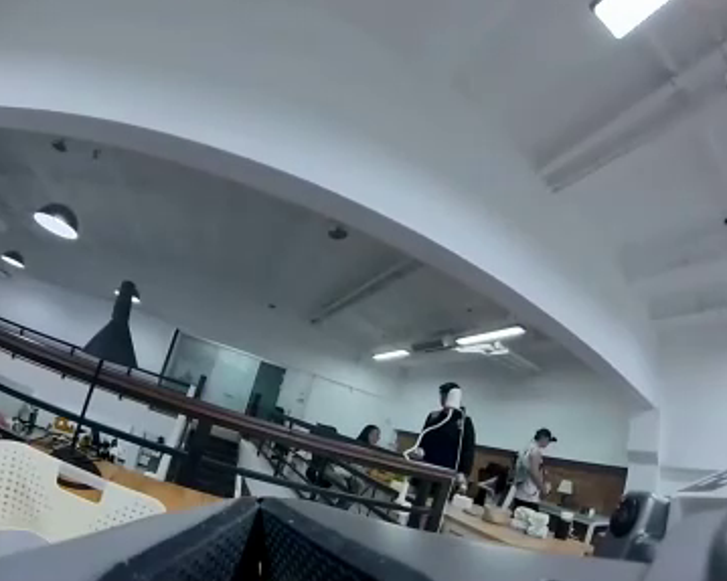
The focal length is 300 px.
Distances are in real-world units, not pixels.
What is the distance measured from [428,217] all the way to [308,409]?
4884 millimetres

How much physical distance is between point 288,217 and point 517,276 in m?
2.540

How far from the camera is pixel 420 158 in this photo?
1930 mm

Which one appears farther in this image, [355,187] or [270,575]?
[355,187]

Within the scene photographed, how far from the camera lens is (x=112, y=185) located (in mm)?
2903

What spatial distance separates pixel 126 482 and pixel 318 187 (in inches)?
56.76

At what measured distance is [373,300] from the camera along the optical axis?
5.132 metres

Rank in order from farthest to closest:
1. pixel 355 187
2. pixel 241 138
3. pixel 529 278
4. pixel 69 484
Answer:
pixel 529 278 > pixel 355 187 > pixel 241 138 > pixel 69 484

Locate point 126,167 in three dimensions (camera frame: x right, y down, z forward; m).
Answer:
(-2.495, -1.549, 2.693)

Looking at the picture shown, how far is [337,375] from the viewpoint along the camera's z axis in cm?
607.7

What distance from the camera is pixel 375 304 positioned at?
5222 mm

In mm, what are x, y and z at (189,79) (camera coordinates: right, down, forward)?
(-842, -1225, 1381)

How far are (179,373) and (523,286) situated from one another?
5577 mm

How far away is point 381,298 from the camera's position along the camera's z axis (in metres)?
5.035

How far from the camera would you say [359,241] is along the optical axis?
3899 millimetres

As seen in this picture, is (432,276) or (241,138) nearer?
(241,138)

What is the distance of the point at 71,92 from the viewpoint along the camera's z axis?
104.1 cm

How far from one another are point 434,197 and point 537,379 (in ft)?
14.844

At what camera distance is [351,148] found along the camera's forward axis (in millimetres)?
1684

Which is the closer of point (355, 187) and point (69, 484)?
point (69, 484)

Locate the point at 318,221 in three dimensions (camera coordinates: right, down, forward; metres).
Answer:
(-0.500, -0.825, 3.660)

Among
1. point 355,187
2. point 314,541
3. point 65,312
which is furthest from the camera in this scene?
point 65,312

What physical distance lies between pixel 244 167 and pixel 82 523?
5.019 ft
